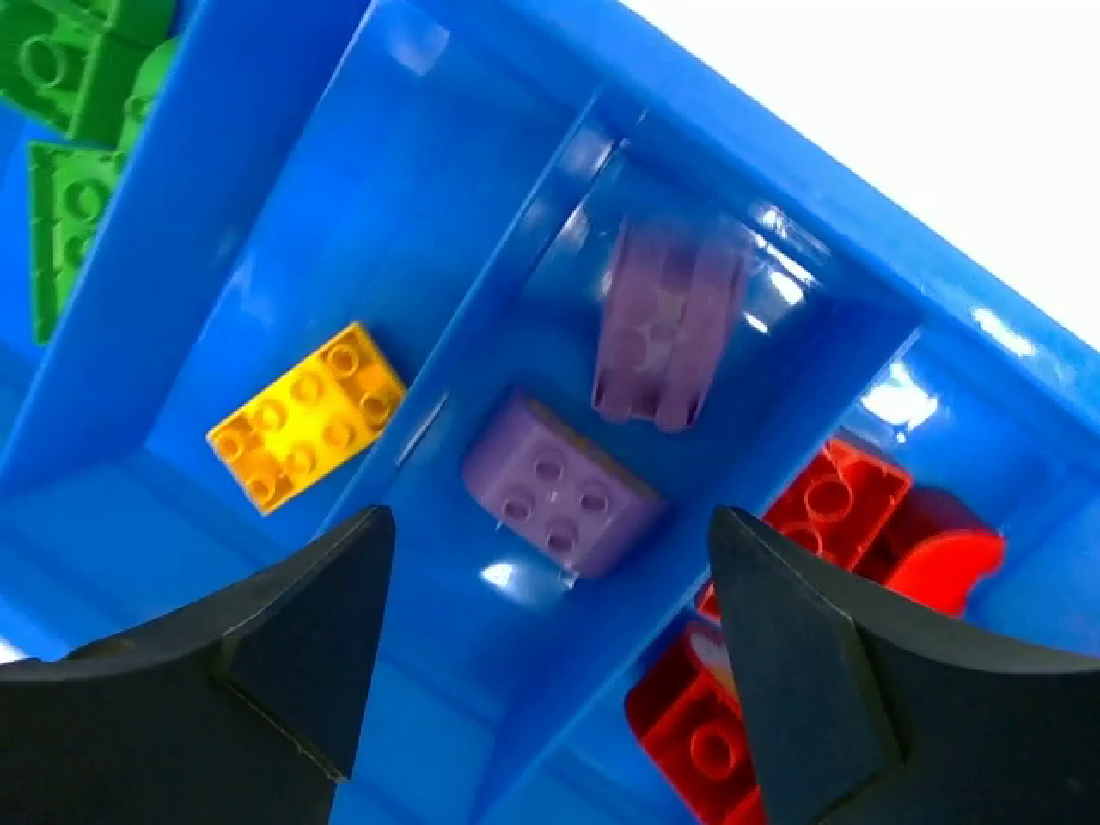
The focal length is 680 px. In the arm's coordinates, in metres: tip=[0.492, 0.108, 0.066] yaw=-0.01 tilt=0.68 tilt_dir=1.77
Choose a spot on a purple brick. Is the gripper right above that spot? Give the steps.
Purple brick: pixel (540, 480)
Going straight down, the gripper lands at: (578, 463)
Offset right in the image: about -0.011 m
Offset up in the image: about -0.005 m
Image right, in the arm's axes = (cos(yaw), sin(yaw)) = (cos(-0.01), sin(-0.01)) = (1.000, -0.010)
Image up, in the arm's axes = (-sin(yaw), cos(yaw)) = (0.010, 1.000)
Move = offset right * image right + offset up * image up = -0.011 * (1.000, -0.010) + (-0.005) * (0.010, 1.000) = (-0.011, -0.005) m
New position = tip + move = (0.492, 0.108) + (-0.011, -0.005) = (0.481, 0.103) m
Length of the move = sqrt((-0.011)^2 + (-0.005)^2) = 0.012 m
Lined up (within 0.02 m)? 0.012 < 0.02, so yes
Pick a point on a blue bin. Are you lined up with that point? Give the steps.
Blue bin: pixel (421, 171)
Going straight down, the gripper lands at: (578, 463)
Offset right in the image: about -0.050 m
Offset up in the image: about 0.085 m
Image right, in the arm's axes = (cos(yaw), sin(yaw)) = (cos(-0.01), sin(-0.01)) = (1.000, -0.010)
Image up, in the arm's axes = (-sin(yaw), cos(yaw)) = (0.010, 1.000)
Move = offset right * image right + offset up * image up = -0.050 * (1.000, -0.010) + 0.085 * (0.010, 1.000) = (-0.049, 0.086) m
New position = tip + move = (0.492, 0.108) + (-0.049, 0.086) = (0.443, 0.194) m
Length of the move = sqrt((-0.049)^2 + 0.086^2) = 0.099 m
Lined up (within 0.02 m)? 0.099 >= 0.02, so no
